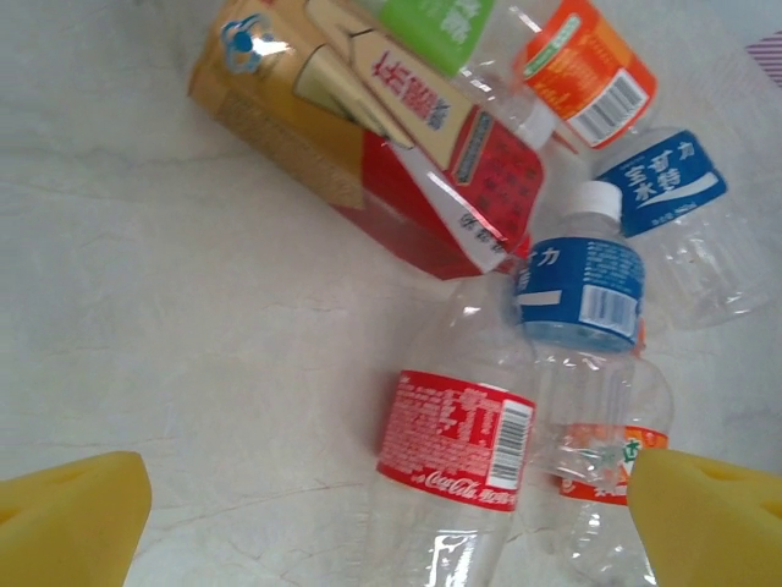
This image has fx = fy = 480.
Q1. State whether the green-and-white label @ <441, 31> appears left or right of the gripper.
A1. right

Q2. The green-and-white label @ <441, 31>: how far in front of the fingers, along the direction the hand points? Answer in mm. Digits only.
A2. 154

Q3. Up or down from the gripper's aim in the wrist cam: how far to the green-and-white label @ <441, 31>? Answer in mm. Digits only. Use signs: + is down.
A3. -84

